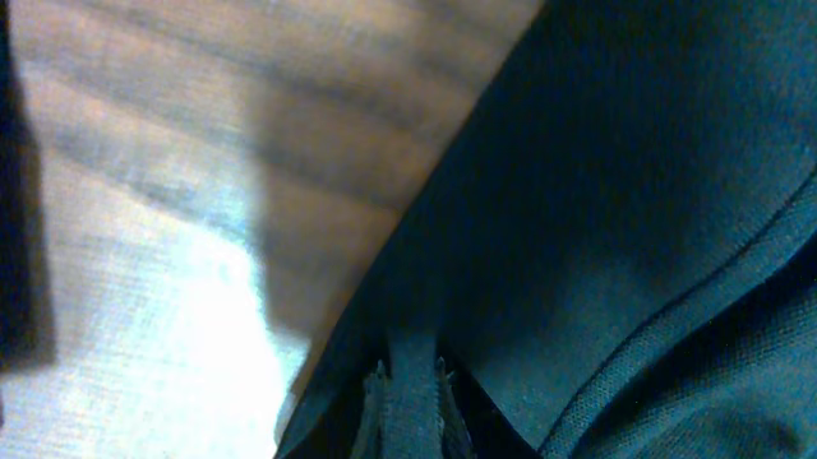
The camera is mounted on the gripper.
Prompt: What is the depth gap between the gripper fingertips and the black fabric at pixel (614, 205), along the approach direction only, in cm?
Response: 1.6 cm.

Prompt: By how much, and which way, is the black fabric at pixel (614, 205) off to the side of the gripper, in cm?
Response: 4.7 cm to the right.

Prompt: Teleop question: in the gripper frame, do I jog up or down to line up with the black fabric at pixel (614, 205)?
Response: Up.

